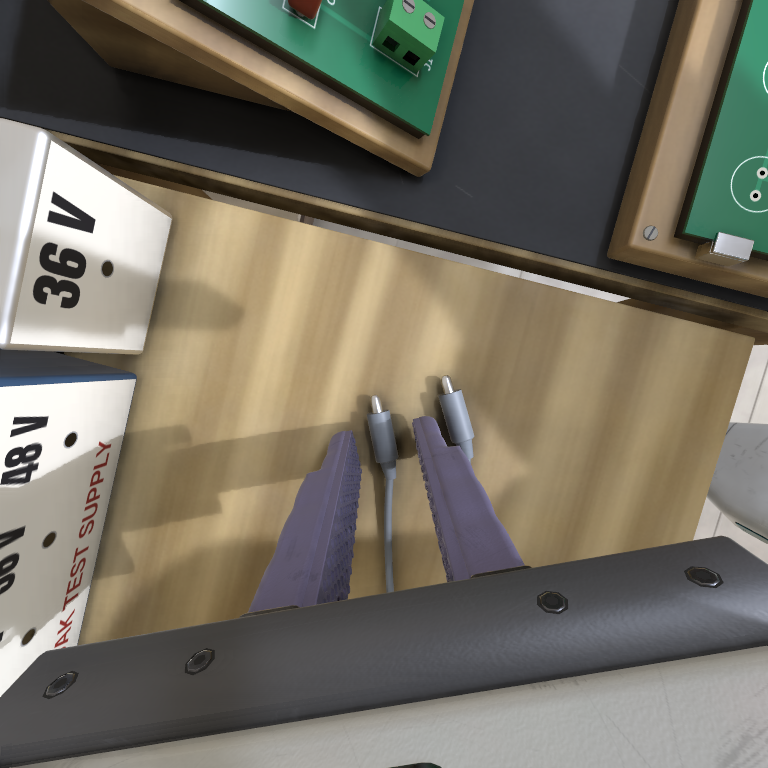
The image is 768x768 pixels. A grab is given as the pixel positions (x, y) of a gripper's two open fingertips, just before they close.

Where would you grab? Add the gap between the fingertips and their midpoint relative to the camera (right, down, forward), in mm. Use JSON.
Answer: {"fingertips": [[363, 497], [416, 492]], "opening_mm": 29, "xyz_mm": [3, 60, 215]}

